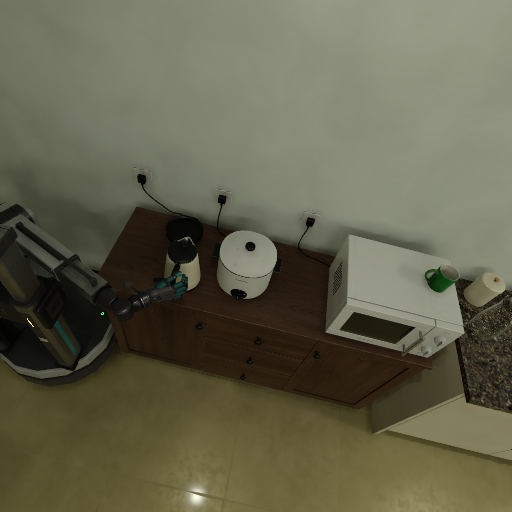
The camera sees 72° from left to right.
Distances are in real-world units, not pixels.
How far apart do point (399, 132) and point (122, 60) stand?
1.001 metres

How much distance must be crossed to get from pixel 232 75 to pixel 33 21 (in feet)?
2.251

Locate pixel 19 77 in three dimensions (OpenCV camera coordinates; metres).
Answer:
(-0.907, -0.685, 1.342)

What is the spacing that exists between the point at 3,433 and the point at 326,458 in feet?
5.703

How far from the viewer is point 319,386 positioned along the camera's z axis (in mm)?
1965

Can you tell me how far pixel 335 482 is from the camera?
1.933 metres

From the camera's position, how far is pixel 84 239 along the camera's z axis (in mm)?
2109

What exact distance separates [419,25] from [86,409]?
2.267 meters

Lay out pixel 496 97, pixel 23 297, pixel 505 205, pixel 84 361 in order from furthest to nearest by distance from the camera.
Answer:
pixel 84 361 > pixel 505 205 > pixel 23 297 > pixel 496 97

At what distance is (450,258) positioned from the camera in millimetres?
1667

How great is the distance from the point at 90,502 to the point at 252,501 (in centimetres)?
80.1

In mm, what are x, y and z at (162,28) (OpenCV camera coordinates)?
(-297, -724, 1113)

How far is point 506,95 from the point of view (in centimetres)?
108.0

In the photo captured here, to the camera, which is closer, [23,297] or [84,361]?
[23,297]

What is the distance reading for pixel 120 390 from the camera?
203.1 cm

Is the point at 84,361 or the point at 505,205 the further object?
the point at 84,361

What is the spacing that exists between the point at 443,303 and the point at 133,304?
3.862 feet

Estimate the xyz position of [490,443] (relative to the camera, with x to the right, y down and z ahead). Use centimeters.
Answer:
(124.0, 99.2, 185.0)

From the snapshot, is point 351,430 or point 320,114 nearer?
point 320,114

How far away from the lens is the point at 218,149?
143.0 cm

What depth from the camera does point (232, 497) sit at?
1.815 metres

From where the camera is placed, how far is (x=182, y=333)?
1748 millimetres

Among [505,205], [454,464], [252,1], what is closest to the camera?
[252,1]
